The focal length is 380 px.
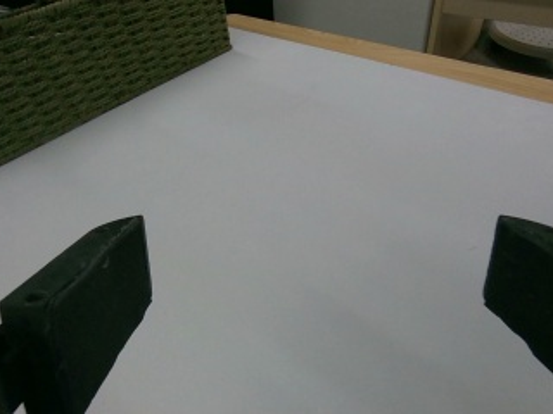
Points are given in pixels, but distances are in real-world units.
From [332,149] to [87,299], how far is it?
0.997 ft

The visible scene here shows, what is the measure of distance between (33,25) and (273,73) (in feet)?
0.842

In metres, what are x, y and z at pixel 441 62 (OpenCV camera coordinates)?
(0.220, -0.192, 0.494)

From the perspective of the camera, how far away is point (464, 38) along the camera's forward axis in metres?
1.631

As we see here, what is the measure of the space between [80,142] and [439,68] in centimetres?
44.4

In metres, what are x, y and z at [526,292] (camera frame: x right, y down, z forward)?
(0.056, 0.019, 0.082)

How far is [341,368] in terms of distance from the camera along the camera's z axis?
0.208 meters

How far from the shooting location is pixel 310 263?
26.2cm

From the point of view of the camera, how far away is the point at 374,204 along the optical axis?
11.61 inches

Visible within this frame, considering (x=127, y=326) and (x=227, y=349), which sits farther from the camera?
(x=227, y=349)

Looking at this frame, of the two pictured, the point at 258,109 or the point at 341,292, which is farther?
the point at 258,109

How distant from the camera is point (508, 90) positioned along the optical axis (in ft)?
1.401

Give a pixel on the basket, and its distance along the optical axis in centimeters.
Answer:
(47,78), 38.5 centimeters

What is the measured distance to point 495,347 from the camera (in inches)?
8.11

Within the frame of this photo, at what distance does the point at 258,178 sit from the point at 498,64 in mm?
1755

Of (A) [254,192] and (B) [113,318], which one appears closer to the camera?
(B) [113,318]

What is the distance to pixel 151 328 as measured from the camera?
23.7 centimetres

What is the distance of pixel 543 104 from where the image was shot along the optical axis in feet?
1.201
